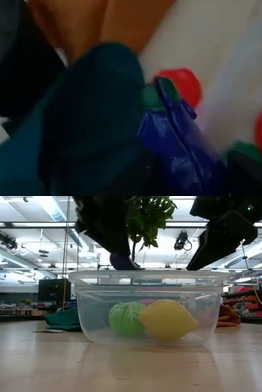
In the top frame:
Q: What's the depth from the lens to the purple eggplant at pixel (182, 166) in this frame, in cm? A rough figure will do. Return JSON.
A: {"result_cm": 9}
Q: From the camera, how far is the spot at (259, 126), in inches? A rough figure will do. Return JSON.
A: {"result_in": 7}
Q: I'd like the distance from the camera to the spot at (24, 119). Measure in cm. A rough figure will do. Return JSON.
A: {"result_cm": 27}
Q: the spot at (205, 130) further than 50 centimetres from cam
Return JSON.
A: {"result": false}
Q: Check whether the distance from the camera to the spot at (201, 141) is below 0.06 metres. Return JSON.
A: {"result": false}
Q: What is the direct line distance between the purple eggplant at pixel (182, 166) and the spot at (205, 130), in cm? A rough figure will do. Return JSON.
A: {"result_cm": 15}
